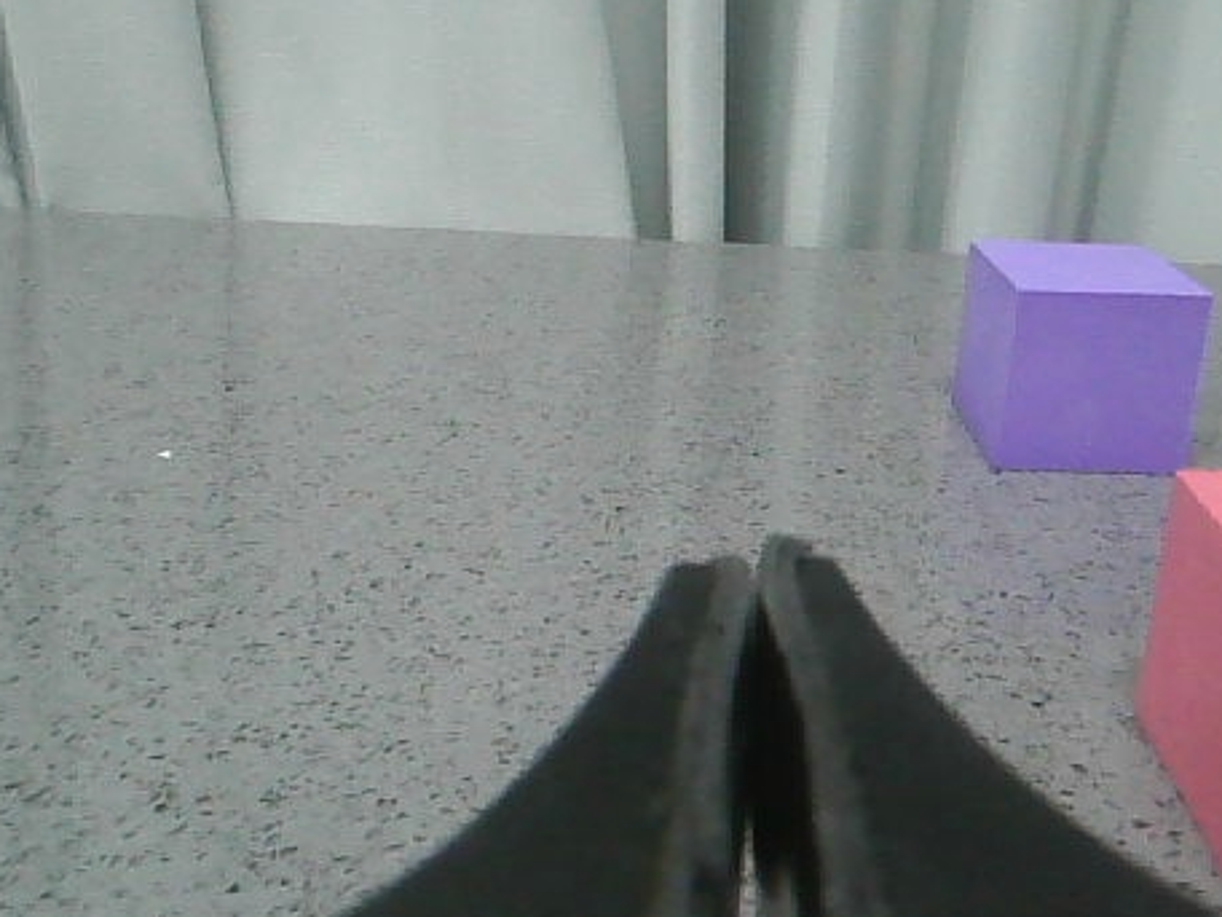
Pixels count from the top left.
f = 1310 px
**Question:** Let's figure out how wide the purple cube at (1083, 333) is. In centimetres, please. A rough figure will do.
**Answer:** 8 centimetres

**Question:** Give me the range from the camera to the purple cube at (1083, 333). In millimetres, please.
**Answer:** 400 millimetres

